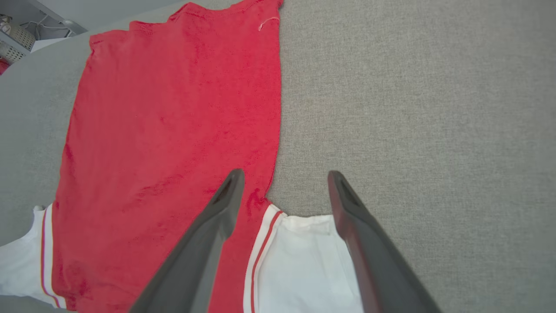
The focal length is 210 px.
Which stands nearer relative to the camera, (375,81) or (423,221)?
(423,221)

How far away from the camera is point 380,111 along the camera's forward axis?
210 millimetres

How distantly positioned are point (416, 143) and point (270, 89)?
0.16 meters

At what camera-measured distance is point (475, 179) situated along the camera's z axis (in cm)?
18.3

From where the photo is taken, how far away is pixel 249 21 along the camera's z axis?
0.27 metres

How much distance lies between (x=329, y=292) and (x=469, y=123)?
0.20 m

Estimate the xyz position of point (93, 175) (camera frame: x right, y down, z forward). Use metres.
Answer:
(-0.240, 0.026, 0.271)

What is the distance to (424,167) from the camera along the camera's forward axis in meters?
0.19

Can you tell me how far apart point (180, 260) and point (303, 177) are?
0.16 metres

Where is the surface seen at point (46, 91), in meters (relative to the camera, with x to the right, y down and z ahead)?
(-0.389, -0.106, 0.339)

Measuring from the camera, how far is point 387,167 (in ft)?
0.65

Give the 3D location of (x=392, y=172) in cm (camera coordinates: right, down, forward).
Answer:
(10.7, 1.6, 19.7)

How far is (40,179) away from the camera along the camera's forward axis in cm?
29.8

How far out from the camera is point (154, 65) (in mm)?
289

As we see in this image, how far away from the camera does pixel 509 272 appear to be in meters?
0.17

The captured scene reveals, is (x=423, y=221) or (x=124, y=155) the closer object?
(x=423, y=221)

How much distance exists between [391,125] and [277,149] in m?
0.11

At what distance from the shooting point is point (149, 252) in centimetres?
23.5

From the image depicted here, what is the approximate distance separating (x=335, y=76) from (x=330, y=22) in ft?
0.24

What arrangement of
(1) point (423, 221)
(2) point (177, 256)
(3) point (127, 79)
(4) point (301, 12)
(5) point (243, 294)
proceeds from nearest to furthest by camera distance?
(2) point (177, 256) → (1) point (423, 221) → (5) point (243, 294) → (4) point (301, 12) → (3) point (127, 79)

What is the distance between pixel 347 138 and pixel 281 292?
0.522 ft

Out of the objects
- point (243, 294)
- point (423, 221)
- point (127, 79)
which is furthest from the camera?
point (127, 79)
